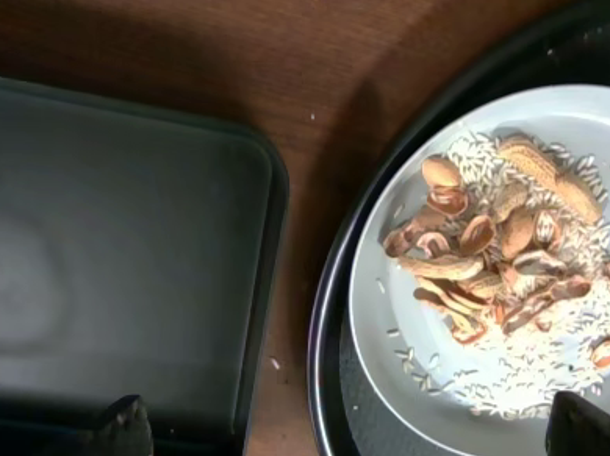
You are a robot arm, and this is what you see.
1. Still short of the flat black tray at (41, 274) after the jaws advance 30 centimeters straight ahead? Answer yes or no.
no
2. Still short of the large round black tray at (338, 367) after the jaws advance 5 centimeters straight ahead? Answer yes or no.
yes
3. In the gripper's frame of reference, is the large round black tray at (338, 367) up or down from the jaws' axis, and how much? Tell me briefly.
The gripper should go 9.7 centimeters down.
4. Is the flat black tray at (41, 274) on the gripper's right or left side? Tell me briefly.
Left, I think.
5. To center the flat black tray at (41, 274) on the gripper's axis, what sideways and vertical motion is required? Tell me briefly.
You'd move 14.6 centimeters left and 4.5 centimeters down.
